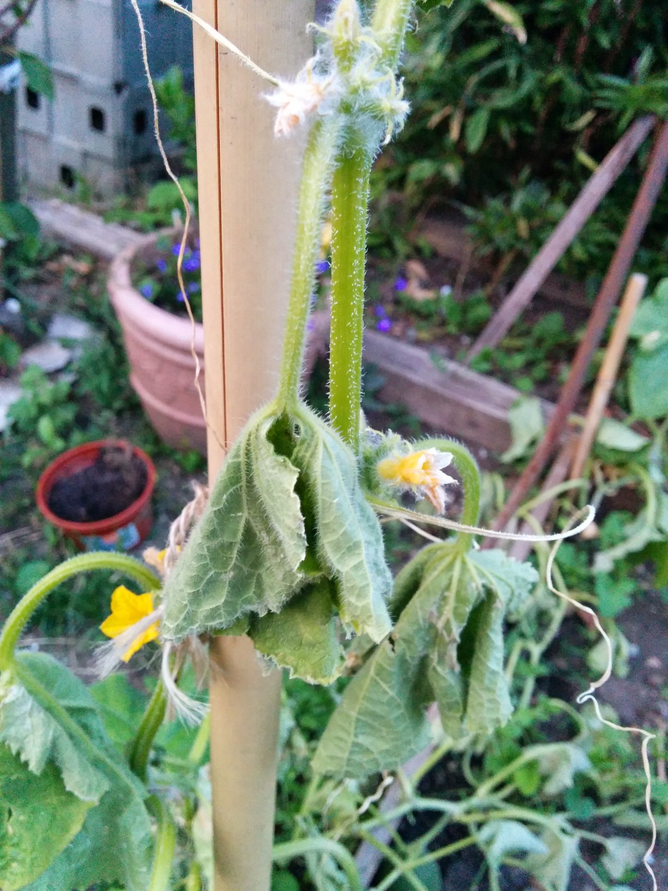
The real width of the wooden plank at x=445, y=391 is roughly 0.13 meters.
